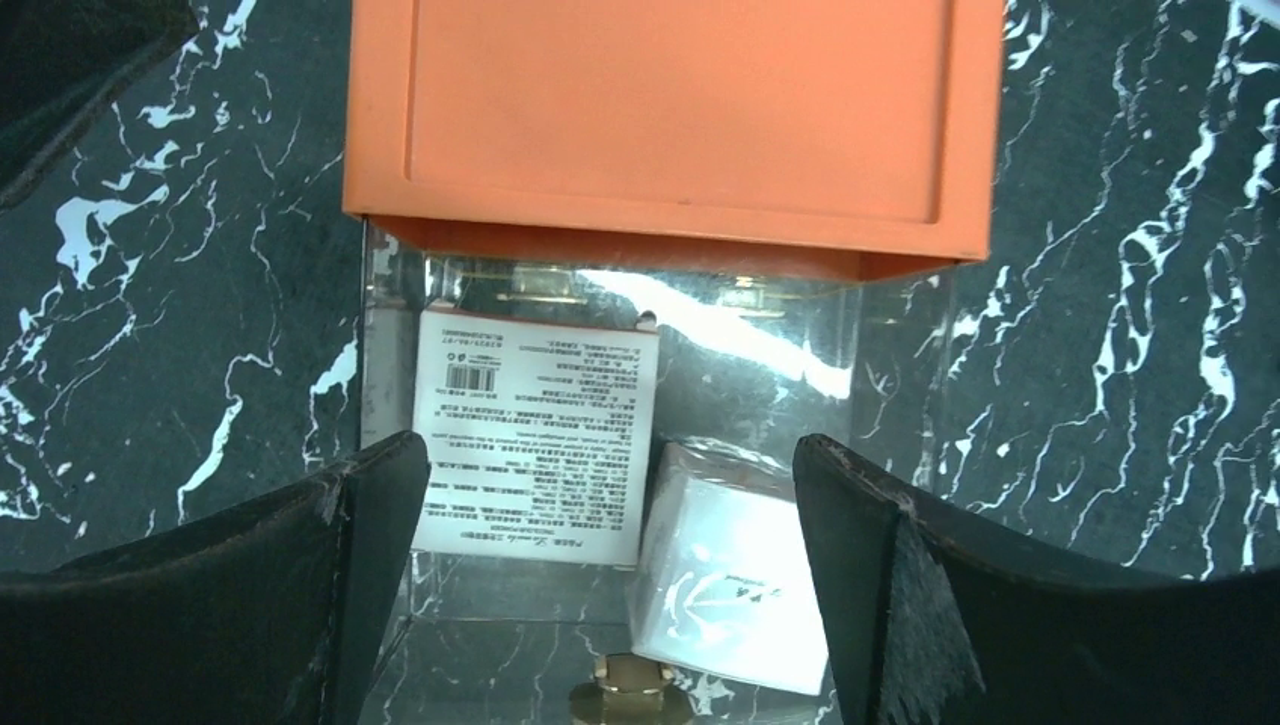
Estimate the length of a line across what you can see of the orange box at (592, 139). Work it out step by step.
True size ≈ 16.1 cm
Endpoints: (347, 139), (993, 139)
Apparent size = 993 - 347 = 646 px
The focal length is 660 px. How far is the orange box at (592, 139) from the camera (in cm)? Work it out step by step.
Depth = focal length * true size / apparent size = 660 * 16.1 / 646 = 16.4 cm
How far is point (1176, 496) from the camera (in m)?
0.34
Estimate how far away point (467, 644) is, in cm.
30.7
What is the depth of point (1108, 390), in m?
0.33
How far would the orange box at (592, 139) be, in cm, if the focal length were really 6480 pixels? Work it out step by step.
Depth = focal length * true size / apparent size = 6480 * 16.1 / 646 = 161.5 cm
